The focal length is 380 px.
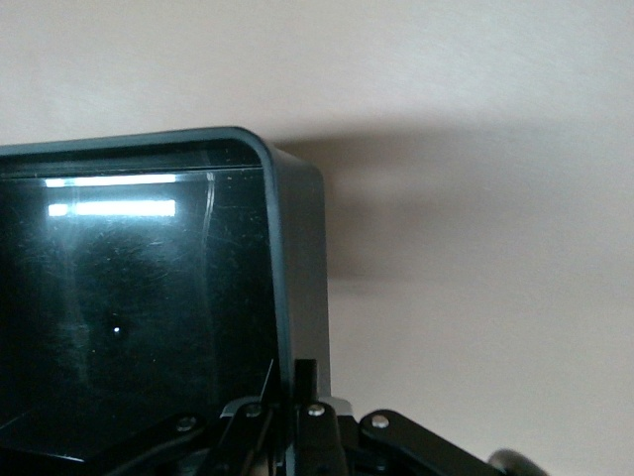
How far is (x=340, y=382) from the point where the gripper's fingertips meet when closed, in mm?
171

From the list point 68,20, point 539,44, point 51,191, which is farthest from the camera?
point 68,20

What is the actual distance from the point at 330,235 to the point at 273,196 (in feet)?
0.551

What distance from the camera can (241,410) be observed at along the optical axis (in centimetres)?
11.8

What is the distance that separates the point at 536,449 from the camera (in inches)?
11.58

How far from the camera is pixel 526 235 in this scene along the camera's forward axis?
0.822 ft

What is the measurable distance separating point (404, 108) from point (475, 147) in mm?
51

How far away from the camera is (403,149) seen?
0.833ft

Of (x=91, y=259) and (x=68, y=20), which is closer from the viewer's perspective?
(x=91, y=259)

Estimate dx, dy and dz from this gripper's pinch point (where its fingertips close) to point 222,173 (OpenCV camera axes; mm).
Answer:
(-43, -97, 49)

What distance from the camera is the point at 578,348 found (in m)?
0.263

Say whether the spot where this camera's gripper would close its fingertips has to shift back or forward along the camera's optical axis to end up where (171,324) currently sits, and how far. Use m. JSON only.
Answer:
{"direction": "forward", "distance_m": 0.082}

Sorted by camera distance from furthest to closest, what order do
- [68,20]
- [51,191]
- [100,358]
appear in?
1. [68,20]
2. [100,358]
3. [51,191]

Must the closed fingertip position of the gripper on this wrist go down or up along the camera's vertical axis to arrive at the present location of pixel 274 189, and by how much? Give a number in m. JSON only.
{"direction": "up", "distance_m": 0.075}

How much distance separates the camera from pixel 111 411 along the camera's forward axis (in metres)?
0.270

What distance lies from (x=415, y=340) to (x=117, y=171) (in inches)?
9.26

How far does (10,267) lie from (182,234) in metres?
0.137

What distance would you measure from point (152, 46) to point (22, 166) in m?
0.130

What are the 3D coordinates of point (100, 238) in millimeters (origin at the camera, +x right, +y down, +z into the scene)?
(-138, -1, 240)

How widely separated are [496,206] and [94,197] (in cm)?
25.4

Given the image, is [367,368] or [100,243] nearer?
[100,243]

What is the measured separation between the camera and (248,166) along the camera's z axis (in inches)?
8.07

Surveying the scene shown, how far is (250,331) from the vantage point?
0.770 ft

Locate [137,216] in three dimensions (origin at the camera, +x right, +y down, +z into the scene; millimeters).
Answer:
(-110, -14, 231)

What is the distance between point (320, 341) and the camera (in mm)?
179

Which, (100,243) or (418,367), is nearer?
(100,243)

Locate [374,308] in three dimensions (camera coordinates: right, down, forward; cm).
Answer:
(4.2, 5.3, 29.3)
